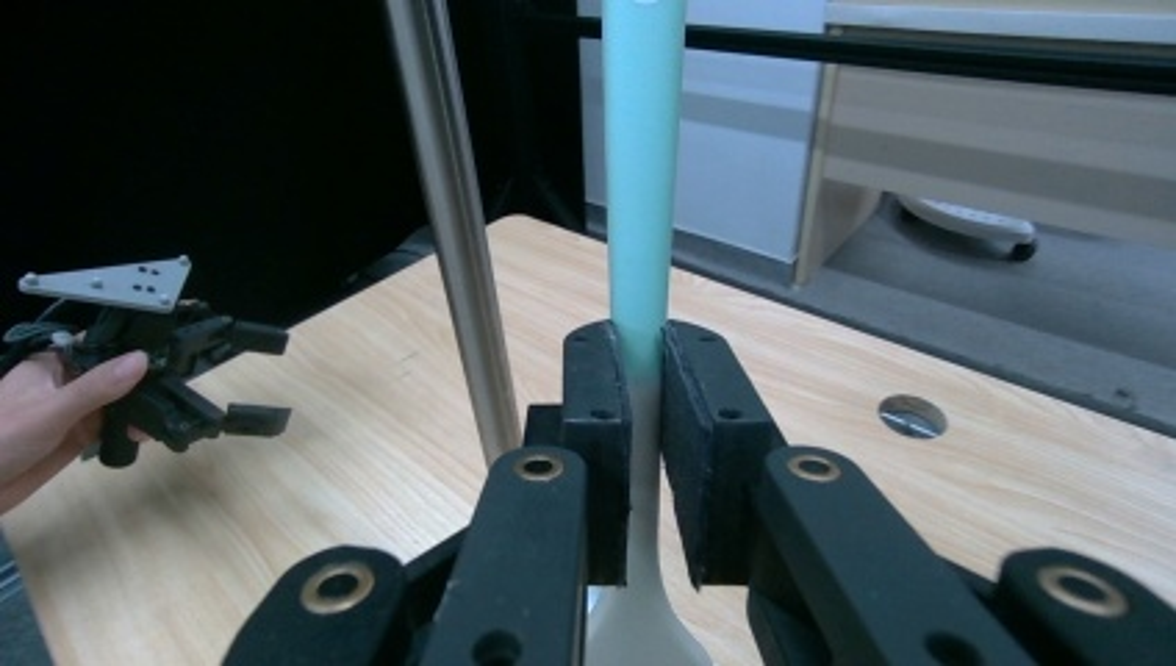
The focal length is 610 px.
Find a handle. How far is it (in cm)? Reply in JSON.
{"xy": [642, 167], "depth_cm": 8.5}
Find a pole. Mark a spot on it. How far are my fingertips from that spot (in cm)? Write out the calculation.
Where the fingertips would meet: at (634, 367), depth ≈ 11.2 cm
Pole: at (450, 237), depth ≈ 20.8 cm
Ahead = object depth - fingertip depth = 20.8 - 11.2 = 9.6 cm
Right of the fingertips ≈ -5.6 cm
Down from the fingertips ≈ -3.9 cm
Distance = sqrt(ahead^2 + right^2 + down^2) = sqrt(9.6^2 + (-5.6)^2 + (-3.9)^2) = 11.8 cm
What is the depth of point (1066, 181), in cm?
120.1
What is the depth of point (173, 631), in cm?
37.6
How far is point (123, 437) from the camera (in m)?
0.42
